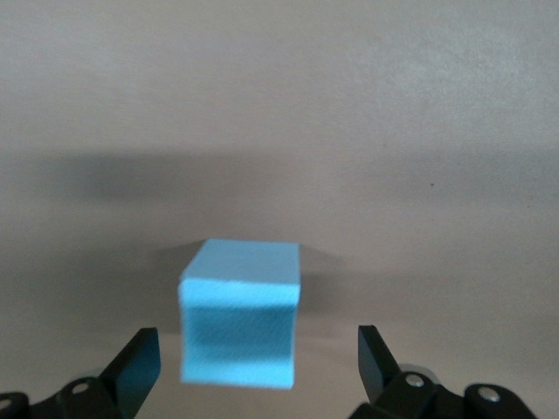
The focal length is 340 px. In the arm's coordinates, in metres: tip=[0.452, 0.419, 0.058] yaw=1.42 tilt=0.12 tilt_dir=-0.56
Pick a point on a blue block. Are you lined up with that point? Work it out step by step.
Blue block: at (240, 316)
Spot straight below the gripper: (259, 333)
Offset right in the picture ≈ -0.007 m
Offset up in the picture ≈ 0.014 m
Picture right, in the arm's axes = (cos(yaw), sin(yaw)) = (cos(1.42), sin(1.42)) = (0.150, 0.989)
Picture up, in the arm's axes = (-sin(yaw), cos(yaw)) = (-0.989, 0.150)
Move = offset right × picture right + offset up × picture up = -0.007 × (0.150, 0.989) + 0.014 × (-0.989, 0.150) = (-0.015, -0.005) m
Goal = tip + move = (0.452, 0.419) + (-0.015, -0.005) = (0.437, 0.414) m
Length of the move = √((-0.015)² + (-0.005)²) = 0.016 m
Lined up (within 0.02 m)? 0.016 < 0.02, so yes
